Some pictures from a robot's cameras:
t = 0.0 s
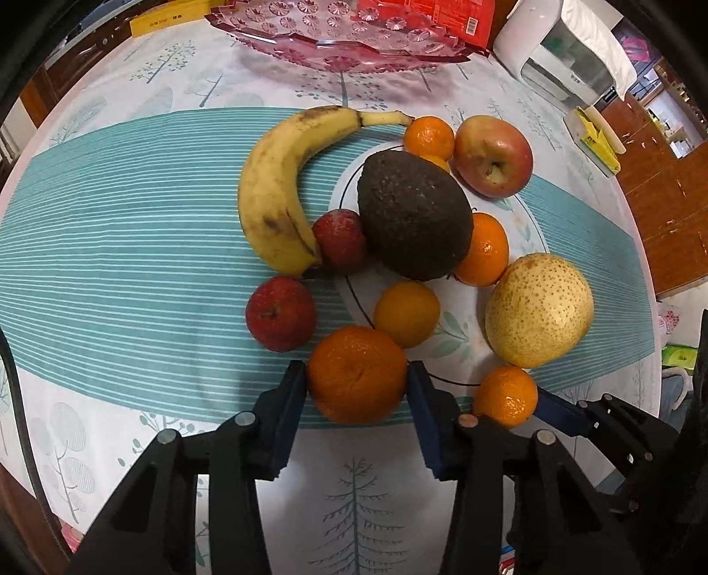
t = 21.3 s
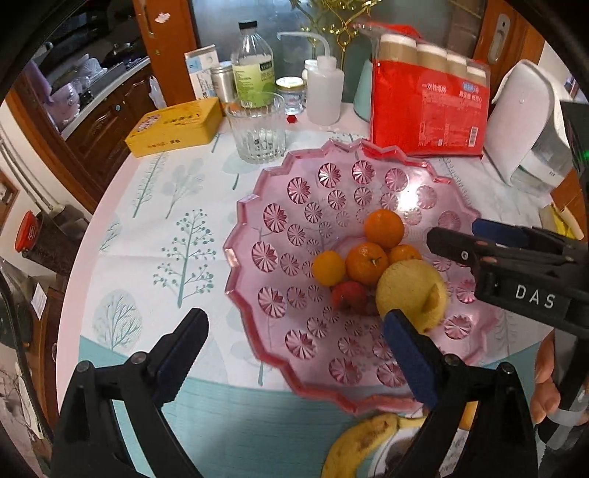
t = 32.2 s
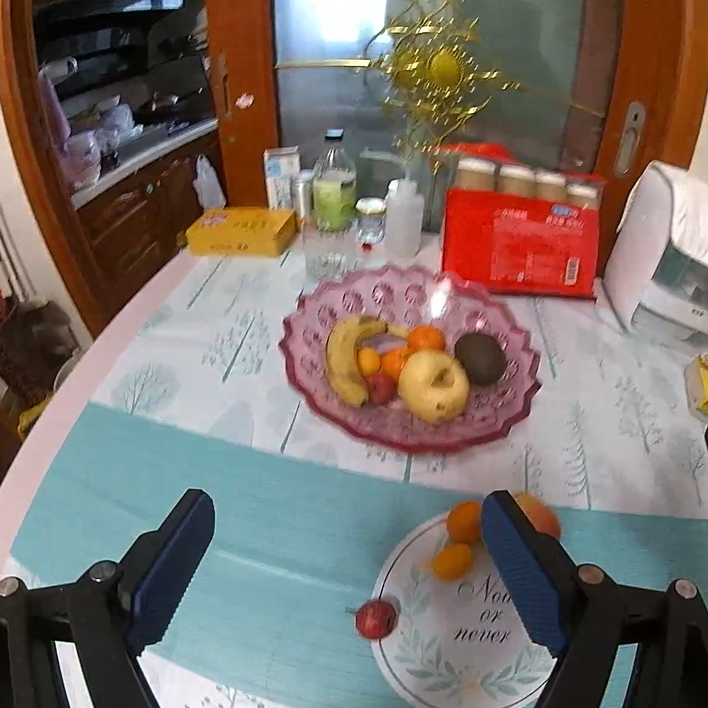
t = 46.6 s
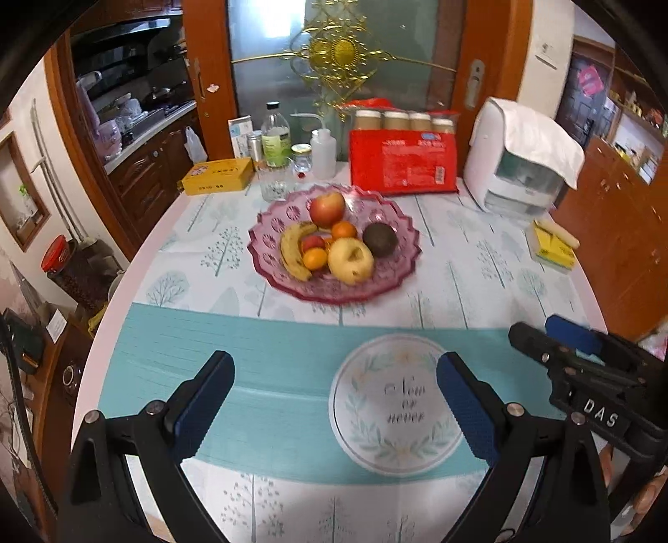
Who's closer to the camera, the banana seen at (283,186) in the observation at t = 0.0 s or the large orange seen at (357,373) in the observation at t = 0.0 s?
The large orange is closer.

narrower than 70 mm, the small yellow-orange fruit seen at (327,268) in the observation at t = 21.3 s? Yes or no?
yes

